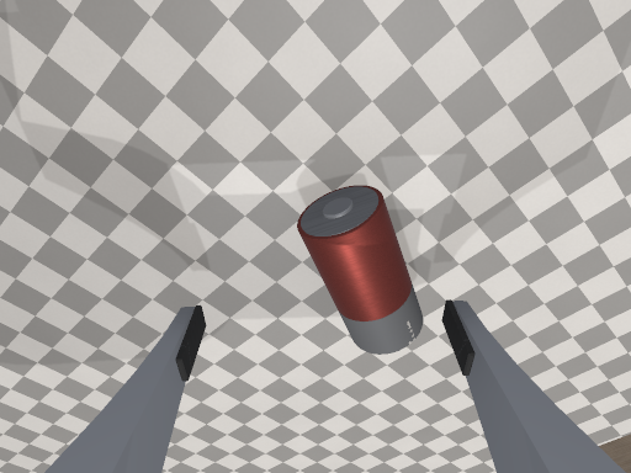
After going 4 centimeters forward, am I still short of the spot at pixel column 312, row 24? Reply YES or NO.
NO

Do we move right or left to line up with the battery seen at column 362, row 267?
right

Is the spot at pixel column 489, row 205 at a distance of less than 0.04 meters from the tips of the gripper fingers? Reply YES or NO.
NO

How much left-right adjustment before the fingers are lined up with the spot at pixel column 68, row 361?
10.8 centimeters to the left

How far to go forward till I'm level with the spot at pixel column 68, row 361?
approx. 1.9 centimeters

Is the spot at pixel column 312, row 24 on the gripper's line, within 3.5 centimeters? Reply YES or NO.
NO

